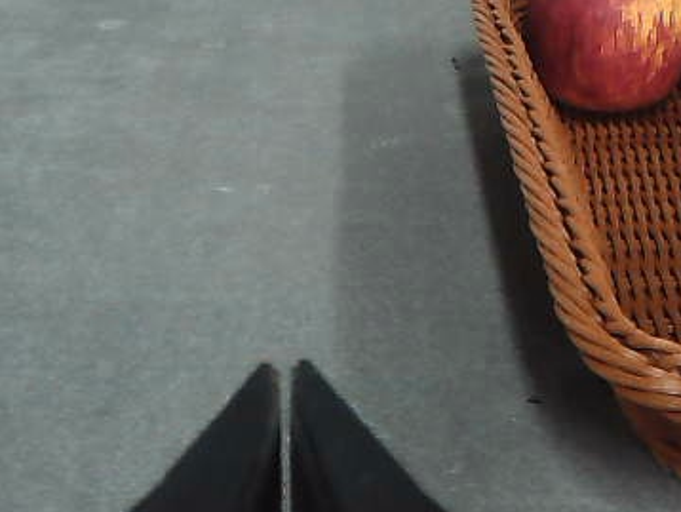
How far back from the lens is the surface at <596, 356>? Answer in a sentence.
The surface at <596, 356> lies at roughly 21.4 cm from the camera.
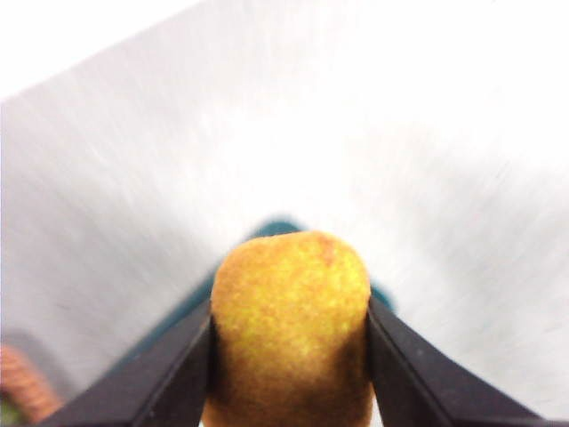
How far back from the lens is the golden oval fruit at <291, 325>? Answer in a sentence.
The golden oval fruit at <291, 325> lies at roughly 10.0 cm from the camera.
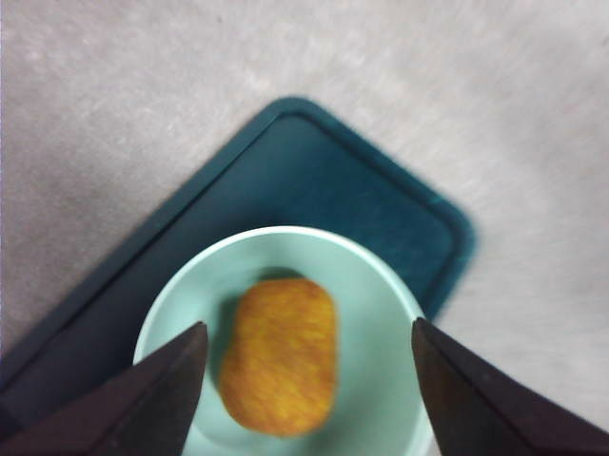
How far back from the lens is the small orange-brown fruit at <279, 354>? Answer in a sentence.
The small orange-brown fruit at <279, 354> lies at roughly 18.9 cm from the camera.
